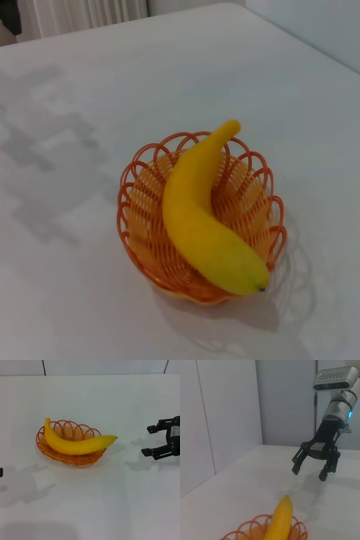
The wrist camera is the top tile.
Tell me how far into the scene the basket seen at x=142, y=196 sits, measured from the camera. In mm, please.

approx. 371 mm

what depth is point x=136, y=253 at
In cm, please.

approx. 30.9 cm

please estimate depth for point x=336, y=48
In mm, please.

approx. 594 mm

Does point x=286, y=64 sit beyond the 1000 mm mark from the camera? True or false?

false

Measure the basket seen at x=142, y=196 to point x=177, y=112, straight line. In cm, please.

approx. 18.0 cm

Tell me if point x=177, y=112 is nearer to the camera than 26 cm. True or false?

false

